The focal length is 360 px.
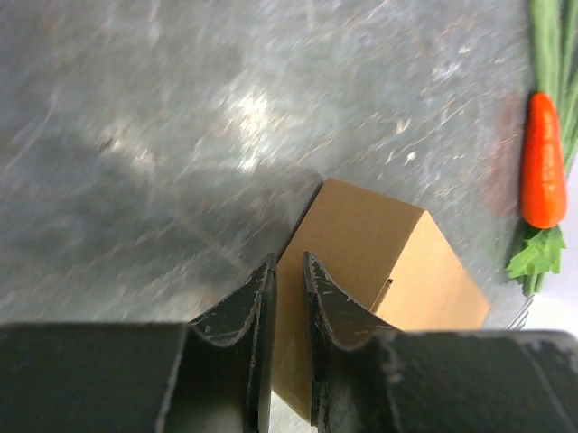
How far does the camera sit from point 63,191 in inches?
3.91

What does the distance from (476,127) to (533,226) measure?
0.243m

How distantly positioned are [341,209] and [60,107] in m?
0.107

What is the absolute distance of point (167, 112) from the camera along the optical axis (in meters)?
0.112

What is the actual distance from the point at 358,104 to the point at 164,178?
101 mm

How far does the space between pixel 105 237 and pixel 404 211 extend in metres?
0.106

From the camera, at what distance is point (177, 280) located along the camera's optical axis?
0.439ft

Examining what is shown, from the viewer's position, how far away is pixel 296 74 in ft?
0.461

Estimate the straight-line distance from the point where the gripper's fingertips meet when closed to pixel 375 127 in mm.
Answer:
88

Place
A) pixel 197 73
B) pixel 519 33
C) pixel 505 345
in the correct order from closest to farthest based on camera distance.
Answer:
pixel 505 345 → pixel 197 73 → pixel 519 33

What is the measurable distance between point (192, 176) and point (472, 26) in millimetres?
205

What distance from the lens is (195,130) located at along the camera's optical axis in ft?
0.393

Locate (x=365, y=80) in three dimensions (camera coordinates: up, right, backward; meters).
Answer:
(0.065, 0.034, -0.169)

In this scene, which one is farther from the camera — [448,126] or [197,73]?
[448,126]

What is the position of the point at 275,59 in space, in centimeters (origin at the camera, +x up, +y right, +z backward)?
(5.9, -0.7, -13.2)

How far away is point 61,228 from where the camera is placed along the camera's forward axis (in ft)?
0.334

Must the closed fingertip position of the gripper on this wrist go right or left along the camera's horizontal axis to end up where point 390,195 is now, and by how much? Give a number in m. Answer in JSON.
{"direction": "right", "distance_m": 0.061}

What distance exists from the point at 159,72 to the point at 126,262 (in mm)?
62

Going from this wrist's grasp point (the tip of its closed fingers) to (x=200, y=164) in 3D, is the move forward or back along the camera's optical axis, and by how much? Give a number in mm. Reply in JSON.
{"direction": "back", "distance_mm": 24}

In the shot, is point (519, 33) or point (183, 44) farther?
point (519, 33)

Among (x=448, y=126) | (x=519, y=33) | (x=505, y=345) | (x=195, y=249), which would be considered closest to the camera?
(x=505, y=345)

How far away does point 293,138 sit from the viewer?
0.493ft

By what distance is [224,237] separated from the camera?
14.2 cm

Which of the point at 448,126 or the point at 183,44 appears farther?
the point at 448,126

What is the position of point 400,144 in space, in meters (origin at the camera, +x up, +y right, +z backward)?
(0.042, 0.062, -0.206)

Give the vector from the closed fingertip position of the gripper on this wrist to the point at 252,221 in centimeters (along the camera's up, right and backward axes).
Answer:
(1.8, -1.5, 0.0)

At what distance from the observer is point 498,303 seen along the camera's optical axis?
1.673 ft
